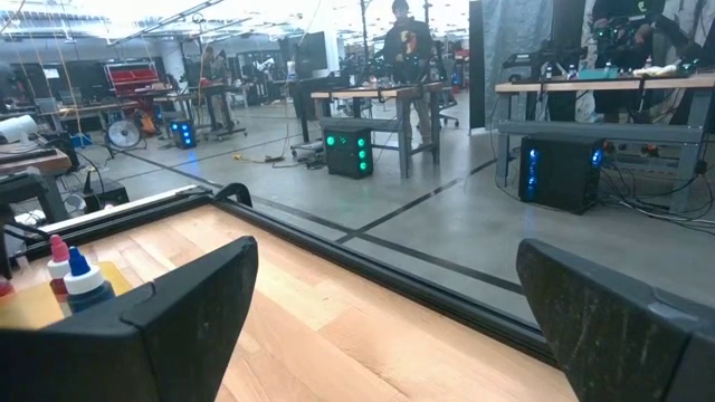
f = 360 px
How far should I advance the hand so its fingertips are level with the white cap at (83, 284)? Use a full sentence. Along where the gripper points, the separation between its tips and the white cap at (83, 284) is 18 centimetres.
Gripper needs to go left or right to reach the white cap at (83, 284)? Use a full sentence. In the photo, the white cap at (83, 284) is found to the left of the gripper.
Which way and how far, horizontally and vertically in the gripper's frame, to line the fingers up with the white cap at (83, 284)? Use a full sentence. The in-plane displacement from the gripper axis to the white cap at (83, 284) amounts to 26 centimetres to the left and 13 centimetres down.
